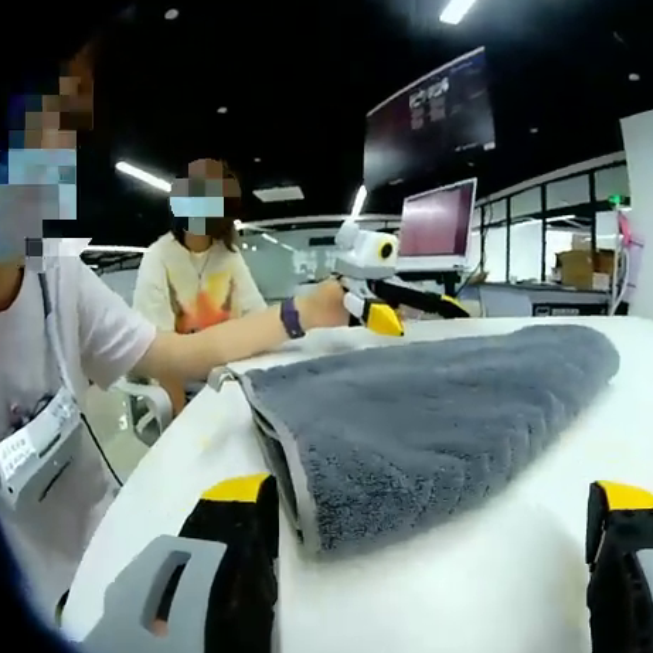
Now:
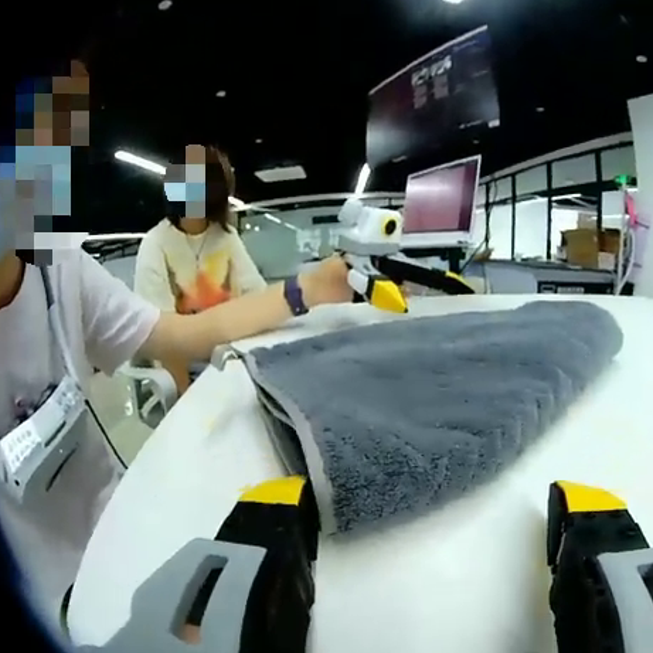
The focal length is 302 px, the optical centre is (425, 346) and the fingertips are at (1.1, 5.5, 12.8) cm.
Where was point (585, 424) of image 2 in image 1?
[579, 448]
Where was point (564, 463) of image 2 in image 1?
[557, 488]
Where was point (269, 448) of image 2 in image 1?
[263, 468]
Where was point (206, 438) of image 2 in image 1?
[200, 456]
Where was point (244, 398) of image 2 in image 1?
[239, 419]
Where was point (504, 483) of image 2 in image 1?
[494, 508]
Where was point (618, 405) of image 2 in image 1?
[612, 428]
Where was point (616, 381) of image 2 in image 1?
[611, 404]
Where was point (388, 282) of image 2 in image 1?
[384, 306]
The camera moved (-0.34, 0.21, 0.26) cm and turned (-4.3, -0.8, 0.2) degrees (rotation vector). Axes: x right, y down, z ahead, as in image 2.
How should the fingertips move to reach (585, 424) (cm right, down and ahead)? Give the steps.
In image 1: (579, 448)
Lens distortion: too large to triangulate
Estimated depth ~ 19.1 cm
Right of the camera ~ 11.6 cm
Down from the camera ~ 5.6 cm
From the fingertips = (right, down, depth) - fingertips = (11.6, 5.6, 19.1) - (1.1, 5.5, 12.8) = (10.5, 0.1, 6.3) cm
Would the fingertips close on that exact spot? no
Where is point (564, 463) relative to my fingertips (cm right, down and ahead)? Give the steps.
In image 1: (557, 488)
Lens distortion: too large to triangulate
Estimated depth ~ 15.5 cm
Right of the camera ~ 8.2 cm
Down from the camera ~ 6.9 cm
From the fingertips = (right, down, depth) - fingertips = (8.2, 6.9, 15.5) - (1.1, 5.5, 12.8) = (7.1, 1.4, 2.7) cm
Would the fingertips close on that exact spot? no
